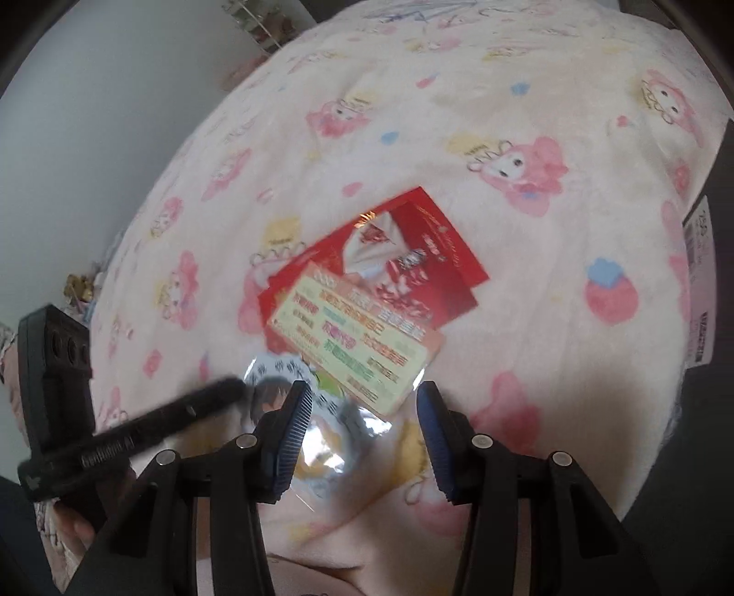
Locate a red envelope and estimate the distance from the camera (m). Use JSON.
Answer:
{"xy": [413, 257], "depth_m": 0.158}

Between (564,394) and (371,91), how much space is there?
1.109ft

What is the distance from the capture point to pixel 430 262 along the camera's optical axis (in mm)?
153

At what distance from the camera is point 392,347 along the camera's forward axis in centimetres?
14.5

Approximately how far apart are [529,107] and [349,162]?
16.0cm

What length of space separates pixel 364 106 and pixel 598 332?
29.4 centimetres

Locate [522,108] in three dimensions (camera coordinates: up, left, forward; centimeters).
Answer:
(16.1, -12.5, 15.2)

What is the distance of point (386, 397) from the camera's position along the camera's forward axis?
0.138 m

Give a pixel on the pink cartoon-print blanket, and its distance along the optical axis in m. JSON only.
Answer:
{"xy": [459, 115], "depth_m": 0.184}

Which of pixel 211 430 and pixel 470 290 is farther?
pixel 211 430

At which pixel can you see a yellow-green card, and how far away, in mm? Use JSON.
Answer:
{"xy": [358, 353], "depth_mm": 152}

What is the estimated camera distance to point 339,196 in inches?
7.89

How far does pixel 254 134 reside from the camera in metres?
0.298

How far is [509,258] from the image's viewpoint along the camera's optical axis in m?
0.134

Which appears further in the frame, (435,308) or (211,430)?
(211,430)

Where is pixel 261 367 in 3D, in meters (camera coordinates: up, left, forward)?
(-0.036, 0.068, 0.178)

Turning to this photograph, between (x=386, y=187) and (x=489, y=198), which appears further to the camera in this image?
(x=386, y=187)

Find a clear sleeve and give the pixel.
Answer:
[321, 440]

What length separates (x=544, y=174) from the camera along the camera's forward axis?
13.5 cm

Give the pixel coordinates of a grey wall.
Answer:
(92, 115)

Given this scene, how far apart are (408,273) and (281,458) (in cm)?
11.6

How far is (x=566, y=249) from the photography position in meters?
0.112
